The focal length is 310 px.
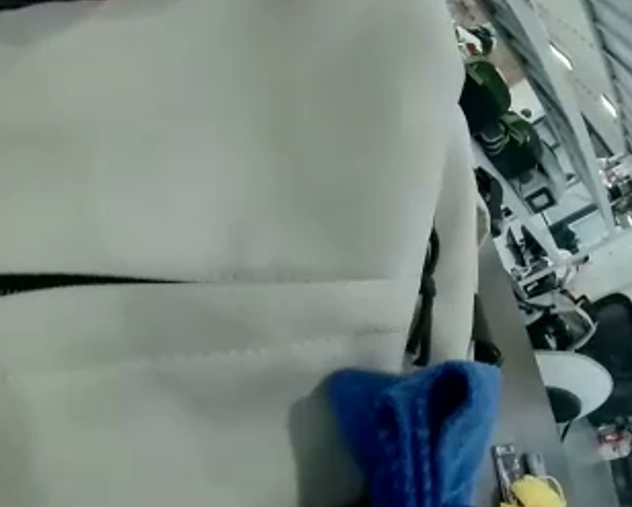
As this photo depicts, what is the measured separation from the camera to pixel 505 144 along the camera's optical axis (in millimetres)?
1244

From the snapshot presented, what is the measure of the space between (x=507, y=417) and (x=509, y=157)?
4.481 feet

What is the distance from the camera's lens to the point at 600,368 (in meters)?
0.528

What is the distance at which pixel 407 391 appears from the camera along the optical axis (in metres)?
0.081

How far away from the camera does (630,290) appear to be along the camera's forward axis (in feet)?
10.603

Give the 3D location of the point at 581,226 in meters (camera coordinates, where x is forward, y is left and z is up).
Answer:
(4.339, -4.551, 0.802)

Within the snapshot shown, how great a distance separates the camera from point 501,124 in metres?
1.230

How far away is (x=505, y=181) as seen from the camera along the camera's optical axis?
1420 millimetres

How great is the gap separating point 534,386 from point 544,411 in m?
0.047

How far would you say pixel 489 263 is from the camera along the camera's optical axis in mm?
513

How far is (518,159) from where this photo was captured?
1.293 meters

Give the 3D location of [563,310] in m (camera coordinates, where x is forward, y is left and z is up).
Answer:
(0.796, -0.798, -0.144)

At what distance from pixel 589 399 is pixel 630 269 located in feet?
15.449

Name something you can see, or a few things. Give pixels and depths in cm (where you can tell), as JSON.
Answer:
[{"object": "backpack", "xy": [156, 173]}, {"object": "cloth", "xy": [407, 421], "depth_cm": 7.6}]

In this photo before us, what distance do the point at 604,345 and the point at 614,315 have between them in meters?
0.150
